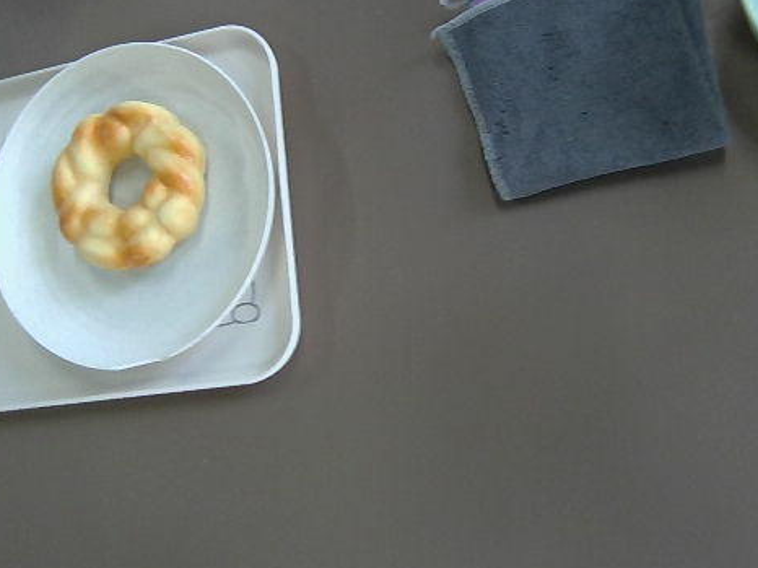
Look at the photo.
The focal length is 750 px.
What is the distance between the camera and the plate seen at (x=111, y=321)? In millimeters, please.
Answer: The z-distance from the camera to the plate seen at (x=111, y=321) is 471 mm.
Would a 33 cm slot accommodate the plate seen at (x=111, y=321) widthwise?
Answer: Yes
